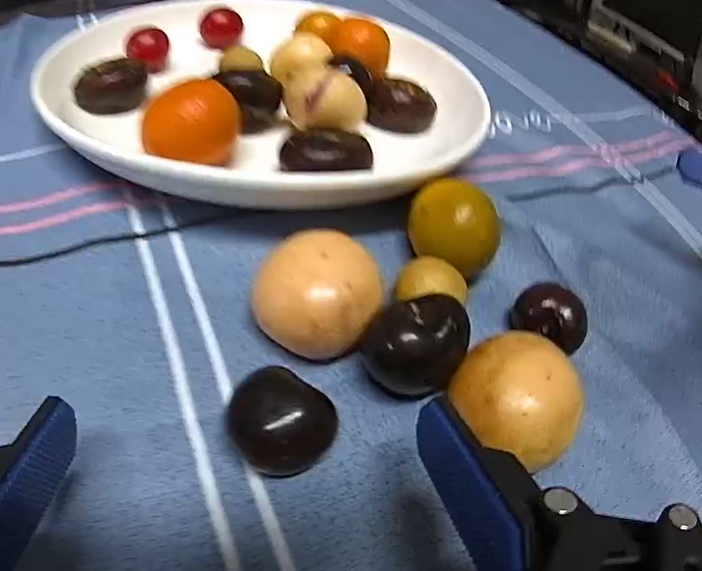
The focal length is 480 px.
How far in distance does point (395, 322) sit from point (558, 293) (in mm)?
75

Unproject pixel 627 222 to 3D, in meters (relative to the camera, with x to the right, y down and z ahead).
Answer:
(0.168, -0.035, 0.253)

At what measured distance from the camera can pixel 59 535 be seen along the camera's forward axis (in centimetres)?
9.8

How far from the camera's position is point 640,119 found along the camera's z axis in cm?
37.9

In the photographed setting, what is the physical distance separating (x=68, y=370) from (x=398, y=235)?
14.1 centimetres

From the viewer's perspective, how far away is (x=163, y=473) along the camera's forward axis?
120 millimetres

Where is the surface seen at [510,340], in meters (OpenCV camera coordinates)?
(0.051, 0.017, 0.147)

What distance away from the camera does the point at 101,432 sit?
123 mm

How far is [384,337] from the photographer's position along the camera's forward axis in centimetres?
14.3

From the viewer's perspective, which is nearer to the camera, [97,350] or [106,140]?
[97,350]

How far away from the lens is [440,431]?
0.11m

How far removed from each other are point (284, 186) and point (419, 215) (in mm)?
56

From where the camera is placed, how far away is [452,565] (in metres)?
0.12

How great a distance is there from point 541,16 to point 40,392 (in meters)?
1.29

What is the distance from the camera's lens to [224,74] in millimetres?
212

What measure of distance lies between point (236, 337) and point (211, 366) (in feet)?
0.05

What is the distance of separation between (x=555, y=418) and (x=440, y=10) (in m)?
0.46

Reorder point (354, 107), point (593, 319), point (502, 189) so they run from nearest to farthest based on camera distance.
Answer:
point (593, 319)
point (354, 107)
point (502, 189)

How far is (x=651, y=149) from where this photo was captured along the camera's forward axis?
1.096 ft

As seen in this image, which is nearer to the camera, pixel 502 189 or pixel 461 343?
pixel 461 343

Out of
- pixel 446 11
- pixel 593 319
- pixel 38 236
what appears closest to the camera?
pixel 38 236

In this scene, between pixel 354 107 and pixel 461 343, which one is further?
pixel 354 107

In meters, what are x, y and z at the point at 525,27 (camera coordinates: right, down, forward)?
(0.229, -0.304, 0.504)
